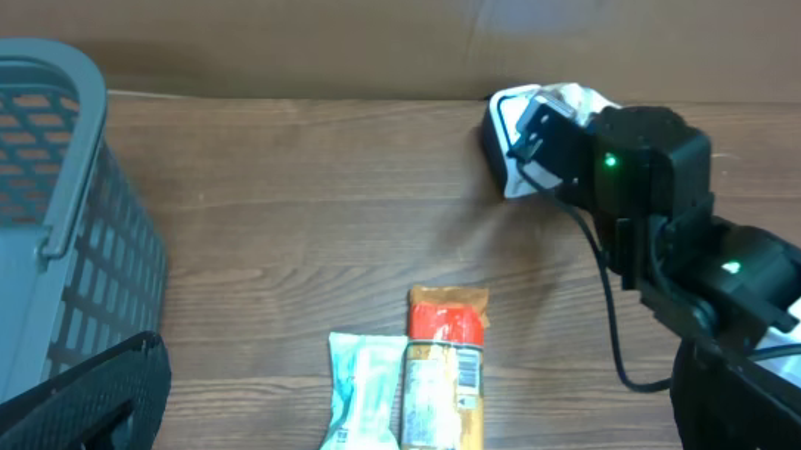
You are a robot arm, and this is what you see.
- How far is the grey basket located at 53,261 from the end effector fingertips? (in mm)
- 306 millimetres
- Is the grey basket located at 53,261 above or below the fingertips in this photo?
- above
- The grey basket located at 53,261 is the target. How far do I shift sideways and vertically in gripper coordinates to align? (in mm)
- left: 229 millimetres, down: 100 millimetres
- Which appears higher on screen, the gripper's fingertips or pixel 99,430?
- the gripper's fingertips
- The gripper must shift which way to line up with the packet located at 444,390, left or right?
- right
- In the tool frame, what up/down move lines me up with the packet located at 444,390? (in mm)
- down: 333 millimetres
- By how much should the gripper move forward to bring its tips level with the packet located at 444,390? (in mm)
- 284 millimetres
